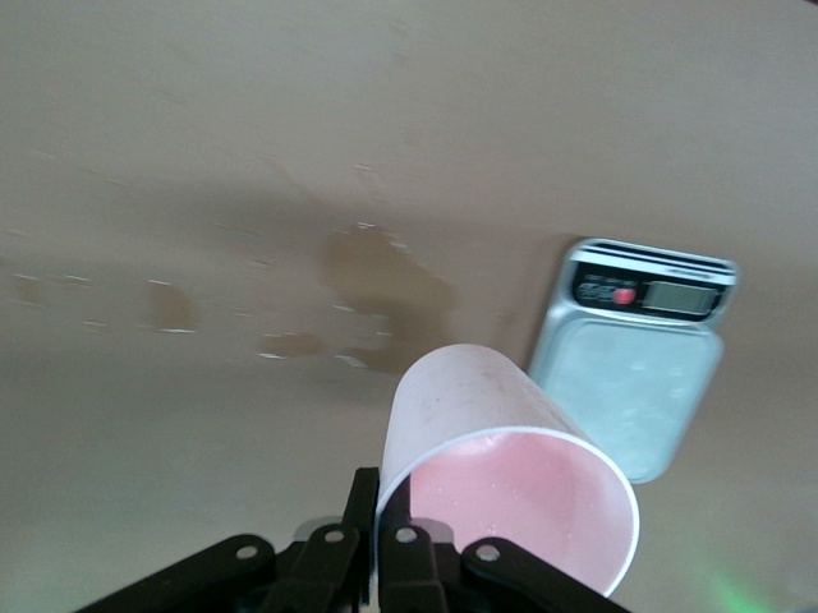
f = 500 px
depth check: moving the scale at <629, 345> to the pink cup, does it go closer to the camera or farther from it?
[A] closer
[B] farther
A
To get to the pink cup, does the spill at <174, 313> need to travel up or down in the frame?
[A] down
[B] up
A
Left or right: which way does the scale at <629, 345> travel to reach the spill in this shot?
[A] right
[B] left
B
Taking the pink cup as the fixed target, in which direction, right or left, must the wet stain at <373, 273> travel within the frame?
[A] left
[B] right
B
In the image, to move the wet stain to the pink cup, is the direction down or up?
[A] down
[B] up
A
